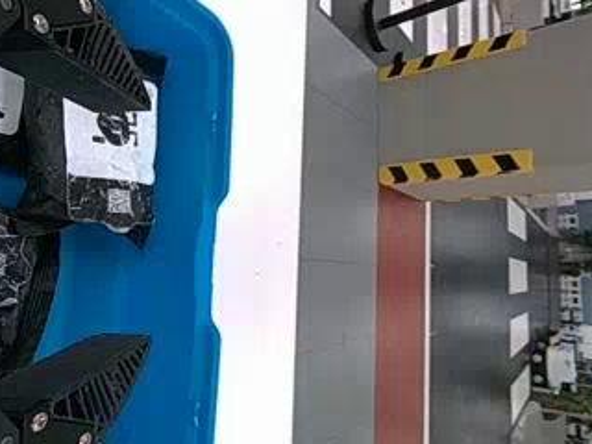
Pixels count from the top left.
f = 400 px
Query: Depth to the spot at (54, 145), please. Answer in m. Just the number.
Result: 0.214
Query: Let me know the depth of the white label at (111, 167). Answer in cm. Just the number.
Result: 23.7
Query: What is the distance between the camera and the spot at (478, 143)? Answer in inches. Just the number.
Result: 79.2
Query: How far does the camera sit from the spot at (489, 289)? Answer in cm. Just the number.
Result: 467.4
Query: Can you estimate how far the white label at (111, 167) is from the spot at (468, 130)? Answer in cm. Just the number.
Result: 211.2
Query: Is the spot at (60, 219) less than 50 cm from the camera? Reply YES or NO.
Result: YES
